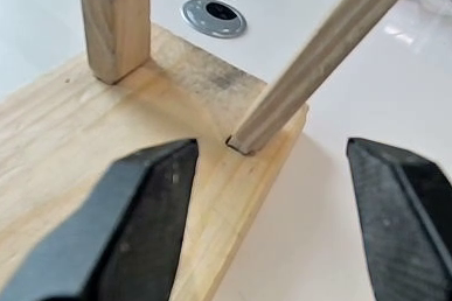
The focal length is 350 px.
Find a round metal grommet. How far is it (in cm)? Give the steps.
Location: (214, 18)
Edge pixels: (182, 10), (246, 26)
Apparent span = √((246 - 182)² + (26 - 10)²) = 66 px
Actual span ≈ 5.7 cm
Depth = focal length · actual span / apparent span = 350 · 5.7 / 66 = 30.2 cm
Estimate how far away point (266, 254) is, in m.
0.187
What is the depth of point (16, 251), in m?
0.132
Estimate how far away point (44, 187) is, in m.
0.151
